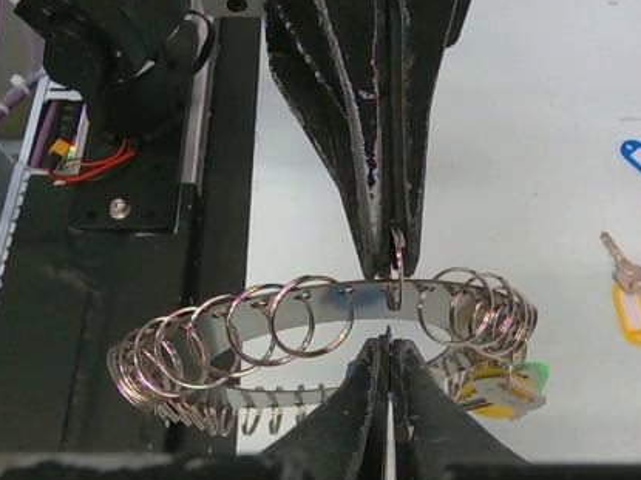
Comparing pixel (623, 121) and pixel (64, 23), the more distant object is pixel (623, 121).
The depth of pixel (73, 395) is 383 millimeters.
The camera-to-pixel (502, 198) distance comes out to 449 millimeters.
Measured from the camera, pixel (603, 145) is 472 millimeters away.
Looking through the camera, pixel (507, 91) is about 499 millimeters away.
